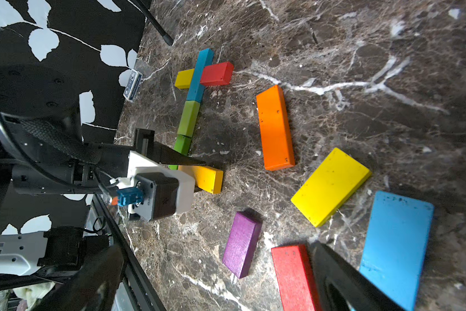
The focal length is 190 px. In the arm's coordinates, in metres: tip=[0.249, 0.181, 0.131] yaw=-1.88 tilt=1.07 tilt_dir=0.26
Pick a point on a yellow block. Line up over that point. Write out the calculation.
Yellow block: at (341, 174)
Going straight down, the gripper lands at: (302, 242)
Error right in the picture ≈ 0.041 m
Error up in the picture ≈ 0.050 m
Picture right, in the arm's axes = (cos(yaw), sin(yaw)) = (cos(-1.88), sin(-1.88)) = (-0.304, -0.953)
Picture up, in the arm's axes = (-sin(yaw), cos(yaw)) = (0.953, -0.304)
Move = error right × picture right + error up × picture up = 0.041 × (-0.304, -0.953) + 0.050 × (0.953, -0.304) = (0.035, -0.054) m
New position = tip + move = (0.249, 0.181) + (0.035, -0.054) = (0.284, 0.127) m
Distance to move = √(0.035² + (-0.054)²) = 0.064 m
Lined up to begin with (within 0.02 m)? 0.064 ≥ 0.02, so no
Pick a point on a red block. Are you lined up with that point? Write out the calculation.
Red block: at (290, 257)
Going straight down, the gripper lands at: (302, 242)
Error right in the picture ≈ -0.012 m
Error up in the picture ≈ -0.012 m
Picture right, in the arm's axes = (cos(yaw), sin(yaw)) = (cos(-1.88), sin(-1.88)) = (-0.304, -0.953)
Picture up, in the arm's axes = (-sin(yaw), cos(yaw)) = (0.953, -0.304)
Move = error right × picture right + error up × picture up = -0.012 × (-0.304, -0.953) + (-0.012) × (0.953, -0.304) = (-0.008, 0.015) m
New position = tip + move = (0.249, 0.181) + (-0.008, 0.015) = (0.241, 0.196) m
Distance to move = √((-0.008)² + 0.015²) = 0.017 m
Lined up (within 0.02 m)? 0.017 < 0.02, so yes
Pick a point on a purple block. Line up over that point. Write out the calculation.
Purple block: at (241, 242)
Going straight down, the gripper lands at: (302, 242)
Error right in the picture ≈ -0.066 m
Error up in the picture ≈ -0.003 m
Picture right, in the arm's axes = (cos(yaw), sin(yaw)) = (cos(-1.88), sin(-1.88)) = (-0.304, -0.953)
Picture up, in the arm's axes = (-sin(yaw), cos(yaw)) = (0.953, -0.304)
Move = error right × picture right + error up × picture up = -0.066 × (-0.304, -0.953) + (-0.003) × (0.953, -0.304) = (0.017, 0.064) m
New position = tip + move = (0.249, 0.181) + (0.017, 0.064) = (0.266, 0.245) m
Distance to move = √(0.017² + 0.064²) = 0.066 m
Lined up to begin with (within 0.02 m)? 0.066 ≥ 0.02, so no
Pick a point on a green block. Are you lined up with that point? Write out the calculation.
Green block: at (190, 112)
Going straight down, the gripper lands at: (302, 242)
Error right in the picture ≈ -0.163 m
Error up in the picture ≈ 0.185 m
Picture right, in the arm's axes = (cos(yaw), sin(yaw)) = (cos(-1.88), sin(-1.88)) = (-0.304, -0.953)
Picture up, in the arm's axes = (-sin(yaw), cos(yaw)) = (0.953, -0.304)
Move = error right × picture right + error up × picture up = -0.163 × (-0.304, -0.953) + 0.185 × (0.953, -0.304) = (0.226, 0.099) m
New position = tip + move = (0.249, 0.181) + (0.226, 0.099) = (0.475, 0.280) m
Distance to move = √(0.226² + 0.099²) = 0.247 m
Lined up (within 0.02 m)? 0.247 ≥ 0.02, so no
